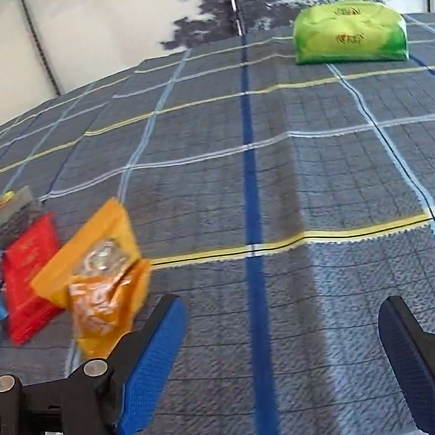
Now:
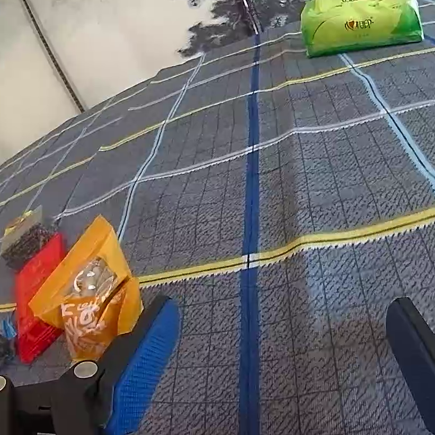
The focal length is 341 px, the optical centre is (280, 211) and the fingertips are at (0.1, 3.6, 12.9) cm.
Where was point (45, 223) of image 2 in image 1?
[35, 202]
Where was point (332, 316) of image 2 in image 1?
[336, 302]
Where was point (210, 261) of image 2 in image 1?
[214, 248]
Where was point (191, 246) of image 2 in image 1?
[193, 233]
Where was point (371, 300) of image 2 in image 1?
[368, 289]
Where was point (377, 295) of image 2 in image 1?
[374, 286]
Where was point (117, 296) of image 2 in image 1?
[128, 277]
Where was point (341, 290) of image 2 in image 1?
[341, 280]
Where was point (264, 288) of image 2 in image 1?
[271, 275]
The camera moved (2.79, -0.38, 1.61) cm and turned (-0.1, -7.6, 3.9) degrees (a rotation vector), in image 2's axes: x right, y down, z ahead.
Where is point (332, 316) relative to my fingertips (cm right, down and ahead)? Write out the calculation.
In image 1: (336, 302)
Lens distortion: small
With the camera's turn undone = (336, 302) rotated by (0.1, 7.6, -3.9) degrees = (390, 299)
Parallax in x = 390 - 332 = 58 px
Pixels from centre = 390 - 280 = 110 px
Depth = (focal length * move right - pixels from centre * move ahead) / parallax = (341 * 2.79 - 110 * 1.61) / 58 = (951.39 - 177.1) / 58 = 774.29 / 58 = 13.3 cm
Right of the camera: about 2.1 cm
Down from the camera: about 4.3 cm
Offset = (right, down, depth) - fingertips = (2.1, 4.3, 13.3) - (0.1, 3.6, 12.9) = (2.0, 0.7, 0.4) cm
Between the fingers? maybe
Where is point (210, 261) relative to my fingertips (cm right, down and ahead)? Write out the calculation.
In image 1: (214, 248)
Lens distortion: small
With the camera's turn undone = (214, 248) rotated by (0.1, 7.6, -3.9) degrees = (263, 250)
Parallax in x = 263 - 210 = 53 px
Pixels from centre = 263 - 280 = -17 px
Depth = (focal length * move right - pixels from centre * move ahead) / parallax = (341 * 2.79 - (-17) * 1.61) / 53 = (951.39 - (-27.37)) / 53 = 978.76 / 53 = 18.5 cm
Right of the camera = (x - centre x) * depth / focal length = (210 - 280) * 18.5 / 341 = -3.8 cm
Down from the camera = (y - centre y) * depth / focal length = (261 - 211) * 18.5 / 341 = 2.7 cm
Offset = (right, down, depth) - fingertips = (-3.8, 2.7, 18.5) - (0.1, 3.6, 12.9) = (-3.9, -0.9, 5.6) cm
Between the fingers? no
